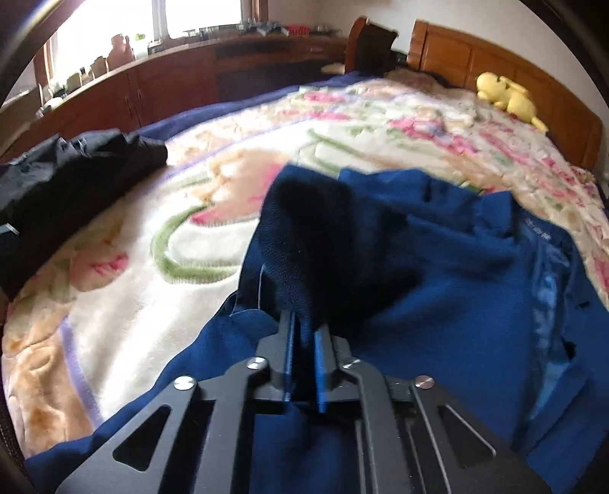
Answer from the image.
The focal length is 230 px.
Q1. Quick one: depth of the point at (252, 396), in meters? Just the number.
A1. 0.063

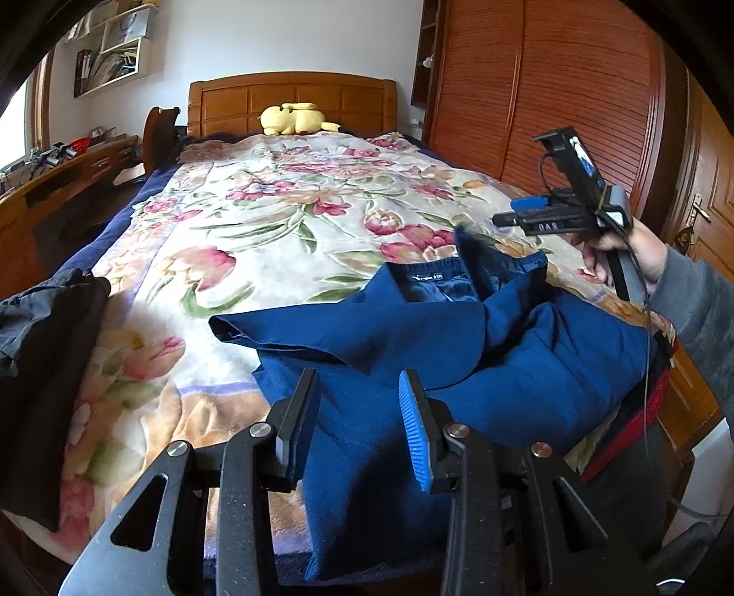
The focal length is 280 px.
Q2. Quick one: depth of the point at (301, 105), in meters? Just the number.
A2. 1.296

